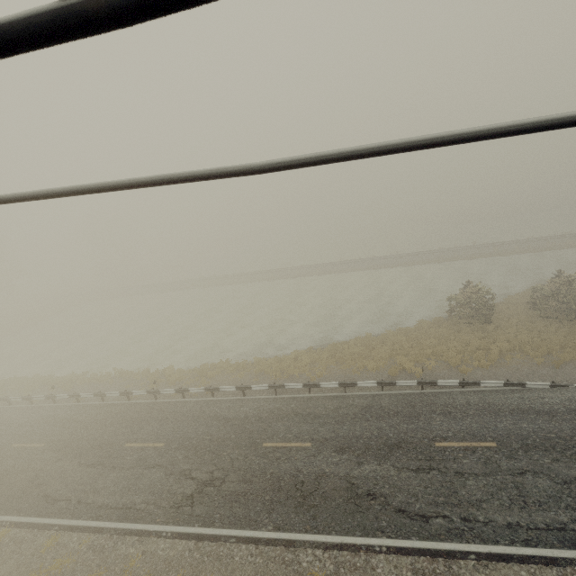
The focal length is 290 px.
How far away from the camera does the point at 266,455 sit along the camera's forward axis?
1270 centimetres

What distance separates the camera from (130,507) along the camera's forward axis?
1149cm

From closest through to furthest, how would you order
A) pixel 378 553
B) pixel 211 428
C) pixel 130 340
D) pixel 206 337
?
pixel 378 553, pixel 211 428, pixel 206 337, pixel 130 340

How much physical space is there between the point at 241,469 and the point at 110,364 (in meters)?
20.1

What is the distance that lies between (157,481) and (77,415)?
9.49 m

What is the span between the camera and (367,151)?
174cm

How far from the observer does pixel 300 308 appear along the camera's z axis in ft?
107

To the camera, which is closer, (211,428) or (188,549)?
(188,549)

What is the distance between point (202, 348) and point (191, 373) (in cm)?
523

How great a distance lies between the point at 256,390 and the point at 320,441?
6.09 m

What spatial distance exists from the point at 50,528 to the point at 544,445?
19.5 meters

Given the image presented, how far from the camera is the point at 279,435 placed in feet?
45.0

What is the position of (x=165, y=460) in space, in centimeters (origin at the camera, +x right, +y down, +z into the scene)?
(-572, 802, 1340)

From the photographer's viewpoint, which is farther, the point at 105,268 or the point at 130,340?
the point at 105,268

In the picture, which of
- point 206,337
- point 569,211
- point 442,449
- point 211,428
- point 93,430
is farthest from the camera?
point 569,211

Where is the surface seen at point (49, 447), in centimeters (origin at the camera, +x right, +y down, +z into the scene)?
(-1290, 862, 1555)

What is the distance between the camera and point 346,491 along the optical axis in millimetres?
10609

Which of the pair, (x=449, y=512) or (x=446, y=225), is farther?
(x=446, y=225)
